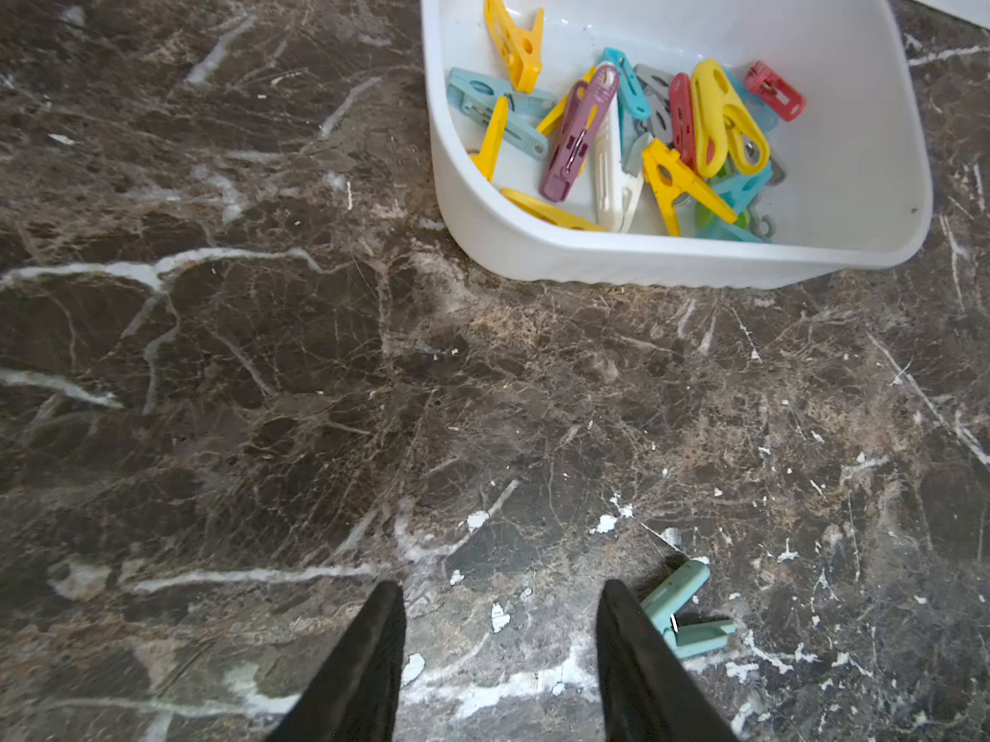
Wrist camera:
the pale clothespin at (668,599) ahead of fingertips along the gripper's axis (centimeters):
6
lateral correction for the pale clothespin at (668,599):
right
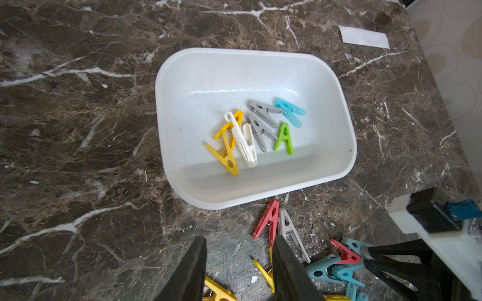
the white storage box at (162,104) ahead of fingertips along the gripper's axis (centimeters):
10
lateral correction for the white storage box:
left
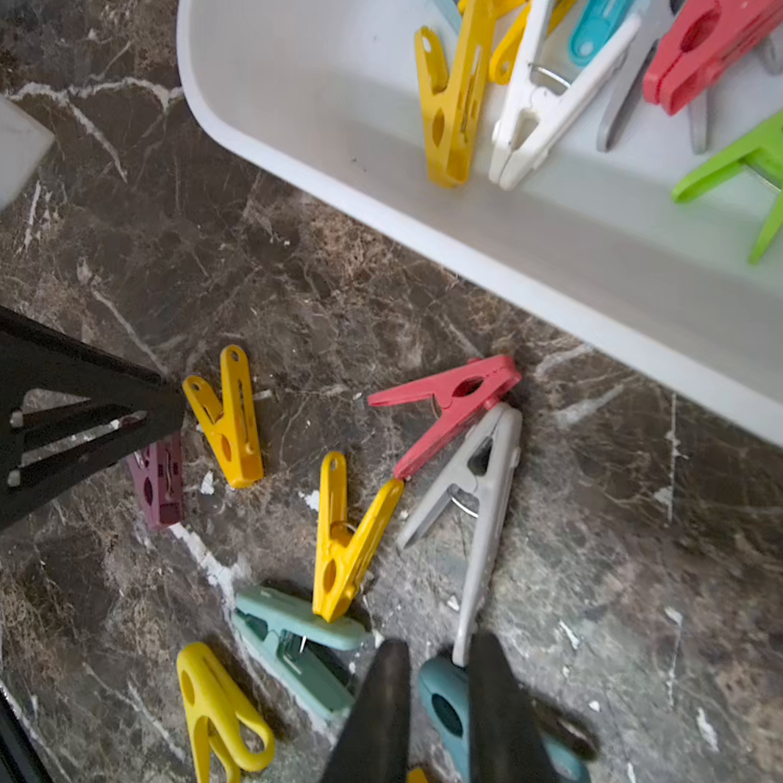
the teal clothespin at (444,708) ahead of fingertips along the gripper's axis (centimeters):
4
